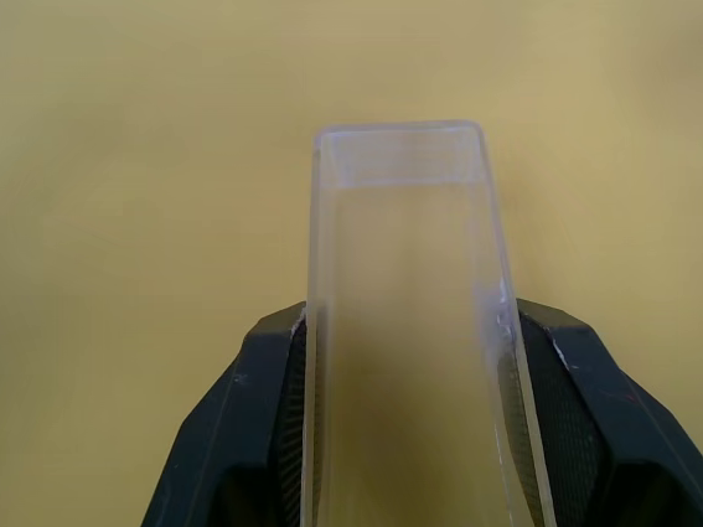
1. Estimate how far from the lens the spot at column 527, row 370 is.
Approximately 7.8 centimetres.
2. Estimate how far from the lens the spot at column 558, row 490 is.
Approximately 6.7 centimetres.
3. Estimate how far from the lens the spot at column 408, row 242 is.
Approximately 11.4 centimetres.
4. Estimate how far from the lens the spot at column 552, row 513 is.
Approximately 6.8 centimetres.
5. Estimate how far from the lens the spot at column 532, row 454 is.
Approximately 7.3 centimetres.
